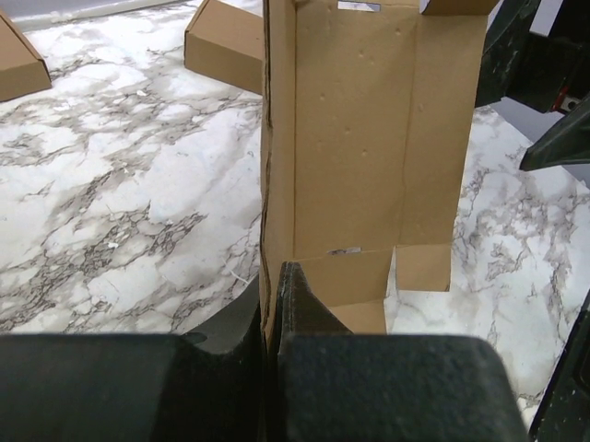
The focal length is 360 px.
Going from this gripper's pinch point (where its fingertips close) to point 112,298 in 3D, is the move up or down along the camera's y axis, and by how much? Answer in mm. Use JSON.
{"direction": "down", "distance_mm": 44}

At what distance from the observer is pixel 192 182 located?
15.40 inches

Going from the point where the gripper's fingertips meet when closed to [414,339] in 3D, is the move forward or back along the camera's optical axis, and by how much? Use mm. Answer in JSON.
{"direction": "back", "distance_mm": 116}

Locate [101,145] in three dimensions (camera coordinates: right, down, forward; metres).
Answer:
(-0.209, -0.085, 0.382)

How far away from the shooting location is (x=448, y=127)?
266 millimetres

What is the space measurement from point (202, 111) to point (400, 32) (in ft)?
0.92

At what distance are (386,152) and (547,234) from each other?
1.283 feet

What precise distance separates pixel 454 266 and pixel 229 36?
1.321 ft

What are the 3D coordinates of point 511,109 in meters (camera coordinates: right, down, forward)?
(0.387, -0.212, 0.651)

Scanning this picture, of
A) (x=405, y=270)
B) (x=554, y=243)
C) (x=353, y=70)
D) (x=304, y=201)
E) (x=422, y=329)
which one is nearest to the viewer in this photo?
(x=353, y=70)

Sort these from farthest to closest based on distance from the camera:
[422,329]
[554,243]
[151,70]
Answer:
[554,243], [151,70], [422,329]

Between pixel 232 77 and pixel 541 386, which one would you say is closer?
pixel 541 386

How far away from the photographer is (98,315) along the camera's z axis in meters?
0.30

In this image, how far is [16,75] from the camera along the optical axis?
0.37 metres

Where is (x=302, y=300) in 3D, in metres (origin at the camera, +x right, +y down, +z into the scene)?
(0.001, 0.021, 0.101)

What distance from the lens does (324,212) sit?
0.28m

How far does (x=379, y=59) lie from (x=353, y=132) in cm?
5.0

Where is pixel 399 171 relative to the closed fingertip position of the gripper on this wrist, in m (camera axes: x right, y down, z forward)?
(0.084, -0.060, 0.125)

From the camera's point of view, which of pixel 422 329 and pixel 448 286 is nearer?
pixel 448 286

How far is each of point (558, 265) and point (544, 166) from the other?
0.35 m

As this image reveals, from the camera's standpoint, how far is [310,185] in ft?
0.88

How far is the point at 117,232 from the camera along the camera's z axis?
1.114 feet

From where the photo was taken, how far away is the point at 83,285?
0.31 metres

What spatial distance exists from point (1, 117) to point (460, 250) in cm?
53.5

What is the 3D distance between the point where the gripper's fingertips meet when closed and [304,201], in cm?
12.8

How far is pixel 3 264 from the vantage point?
0.30 m

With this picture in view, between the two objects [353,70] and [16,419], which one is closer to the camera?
[16,419]
